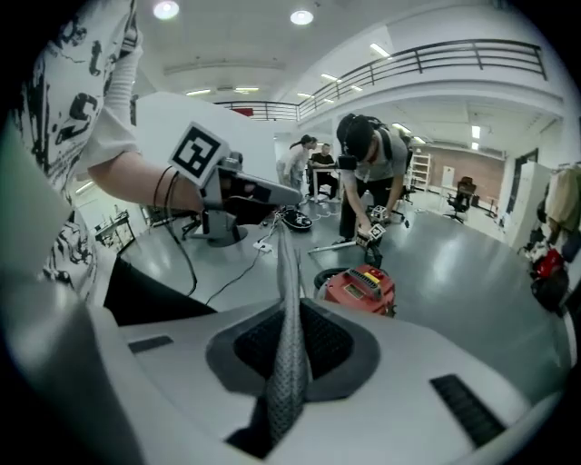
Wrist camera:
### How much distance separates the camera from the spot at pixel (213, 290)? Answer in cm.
96.6

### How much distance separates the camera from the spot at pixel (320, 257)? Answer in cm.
130.2

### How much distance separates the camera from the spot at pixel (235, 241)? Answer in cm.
168.1

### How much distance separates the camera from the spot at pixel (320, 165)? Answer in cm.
264.6

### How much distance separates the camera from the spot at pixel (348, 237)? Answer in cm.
129.9

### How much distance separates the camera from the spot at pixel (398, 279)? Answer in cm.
94.0

